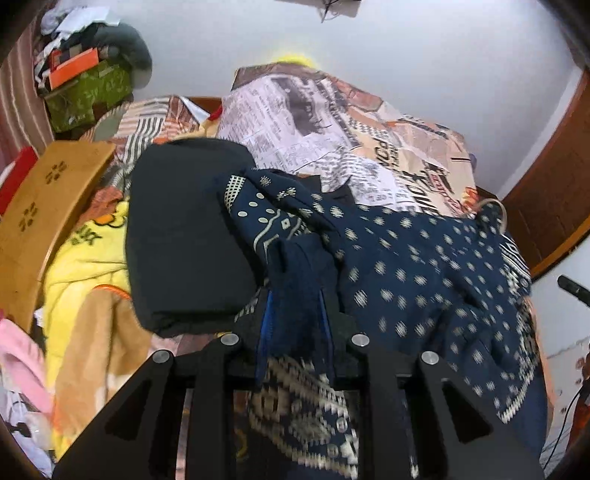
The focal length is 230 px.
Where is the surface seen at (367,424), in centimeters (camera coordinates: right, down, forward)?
(1.9, 4.9, 4.4)

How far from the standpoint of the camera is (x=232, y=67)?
979mm

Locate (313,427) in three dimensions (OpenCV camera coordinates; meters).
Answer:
(0.015, 0.156, 0.143)

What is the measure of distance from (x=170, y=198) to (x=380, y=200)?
0.898 ft

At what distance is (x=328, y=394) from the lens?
0.16m

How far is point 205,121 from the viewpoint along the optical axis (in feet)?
1.52

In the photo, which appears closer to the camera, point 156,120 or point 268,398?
point 268,398

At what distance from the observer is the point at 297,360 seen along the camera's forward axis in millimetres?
167

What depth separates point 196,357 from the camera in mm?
71

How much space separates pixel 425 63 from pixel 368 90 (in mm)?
411

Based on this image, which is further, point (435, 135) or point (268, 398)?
point (435, 135)

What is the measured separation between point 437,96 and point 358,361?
156.6 centimetres

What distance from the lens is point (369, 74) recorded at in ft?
3.24

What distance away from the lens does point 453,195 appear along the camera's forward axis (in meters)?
0.50

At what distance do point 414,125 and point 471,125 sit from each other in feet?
3.89

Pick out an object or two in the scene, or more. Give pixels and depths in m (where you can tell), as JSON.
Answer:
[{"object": "yellow blanket", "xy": [83, 259]}, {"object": "plain white wall", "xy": [409, 64], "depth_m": 0.883}]

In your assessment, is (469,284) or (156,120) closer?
(469,284)

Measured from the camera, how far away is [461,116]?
1.07 m
